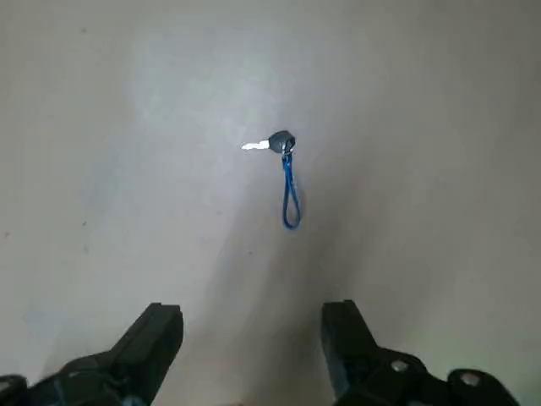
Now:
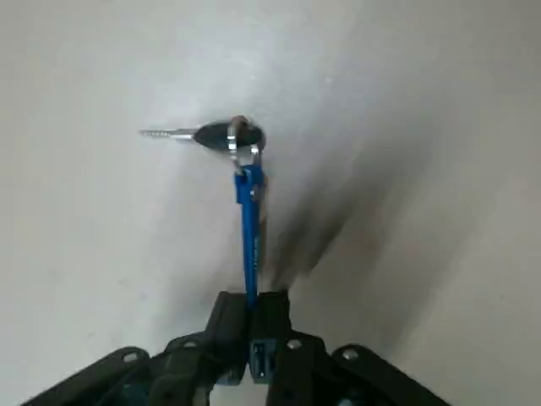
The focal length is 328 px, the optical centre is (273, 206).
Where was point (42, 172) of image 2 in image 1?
[190, 162]
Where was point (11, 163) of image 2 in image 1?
[178, 159]
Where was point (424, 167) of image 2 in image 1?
[351, 155]
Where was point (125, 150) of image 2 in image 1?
[226, 152]
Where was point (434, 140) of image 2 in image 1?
[354, 144]
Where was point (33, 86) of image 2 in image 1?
[189, 127]
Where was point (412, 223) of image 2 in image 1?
[347, 180]
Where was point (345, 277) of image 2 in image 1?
[319, 204]
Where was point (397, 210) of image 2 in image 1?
[340, 174]
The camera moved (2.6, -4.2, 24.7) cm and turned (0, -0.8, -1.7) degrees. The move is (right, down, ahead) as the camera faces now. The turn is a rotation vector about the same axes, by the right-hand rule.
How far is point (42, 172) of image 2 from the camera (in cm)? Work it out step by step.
In image 1: (190, 162)
Lens distortion: small
With the camera's turn undone = (190, 162) rotated by (0, 0.8, 1.7) degrees = (196, 160)
Disparity in x = 196 - 42 = 154 px
Pixels from centre = 196 - 273 = -77 px
Depth = (focal length * move right - pixels from centre * move ahead) / disparity = (328 * 2.6 - (-77) * 24.7) / 154 = (852.8 - (-1901.9)) / 154 = 2754.7 / 154 = 17.9 cm
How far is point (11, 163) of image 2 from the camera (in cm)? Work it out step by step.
In image 1: (178, 159)
Lens distortion: small
With the camera's turn undone = (178, 159) rotated by (0, 0.8, 1.7) degrees = (184, 156)
Disparity in x = 184 - 11 = 173 px
Pixels from centre = 184 - 273 = -89 px
Depth = (focal length * move right - pixels from centre * move ahead) / disparity = (328 * 2.6 - (-89) * 24.7) / 173 = (852.8 - (-2198.3)) / 173 = 3051.1 / 173 = 17.6 cm
